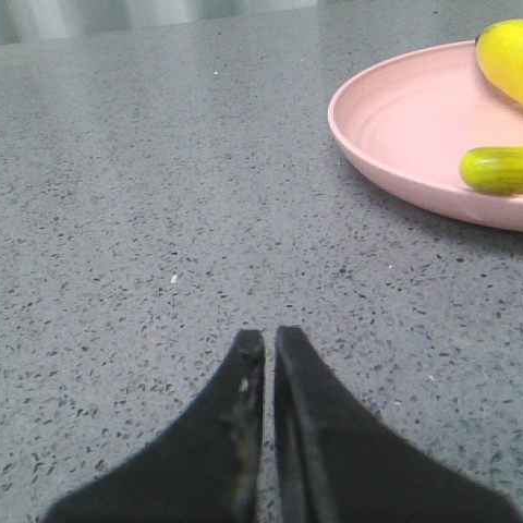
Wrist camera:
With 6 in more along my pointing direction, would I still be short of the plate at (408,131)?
yes
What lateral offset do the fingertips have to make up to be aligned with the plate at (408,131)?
The lateral shift required before the jaws line up with the plate at (408,131) is 83 mm to the right.
